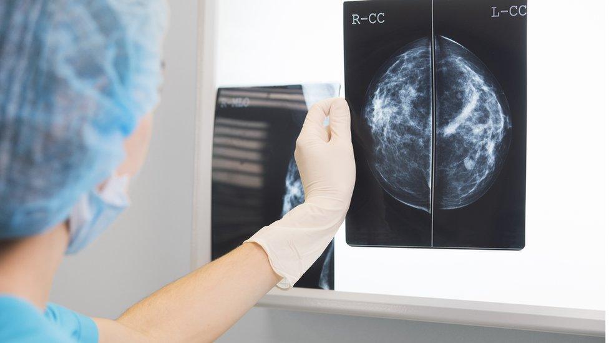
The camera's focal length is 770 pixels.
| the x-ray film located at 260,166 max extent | 259 millimeters |
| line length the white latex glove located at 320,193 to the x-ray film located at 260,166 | 109 millimeters |
